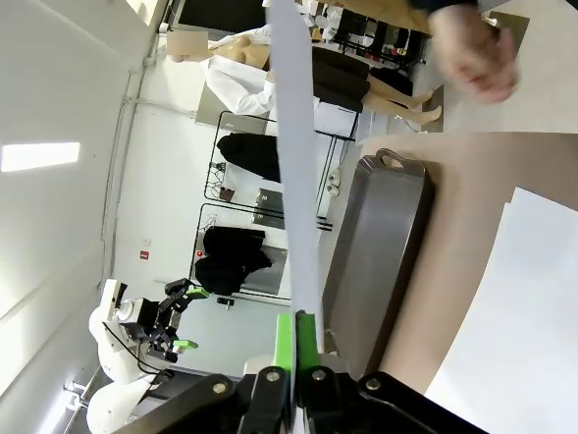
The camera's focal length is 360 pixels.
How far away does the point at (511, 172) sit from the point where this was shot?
0.30 meters.
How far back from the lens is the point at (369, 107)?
2.06 meters.
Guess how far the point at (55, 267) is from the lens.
2.87 meters.
